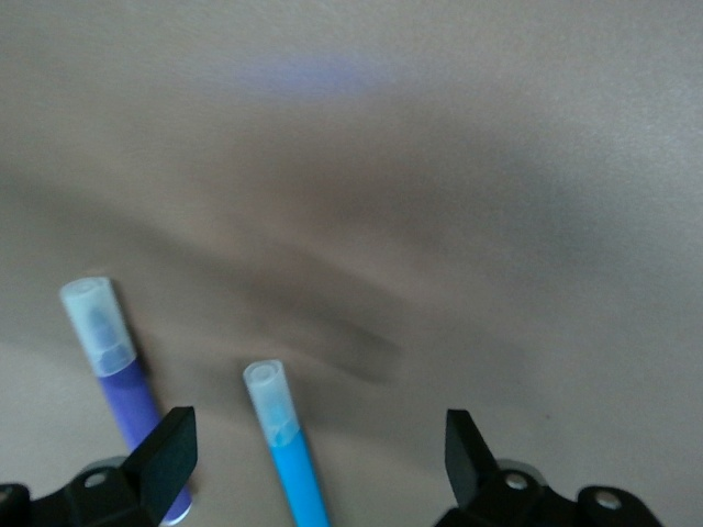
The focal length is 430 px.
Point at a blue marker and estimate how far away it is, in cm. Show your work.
Position in the image: (288, 445)
Edges: (270, 451), (305, 440)
Span in the image = √((305 - 270)² + (451 - 440)²) = 37 px
True span ≈ 1.6 cm
Distance = focal length · true span / span in the image = 430 · 1.6 / 37 = 18.6 cm
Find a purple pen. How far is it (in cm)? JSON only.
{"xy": [115, 368], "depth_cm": 16.4}
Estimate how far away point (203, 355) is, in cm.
17.4
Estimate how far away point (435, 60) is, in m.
0.122
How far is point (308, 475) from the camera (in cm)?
19.8
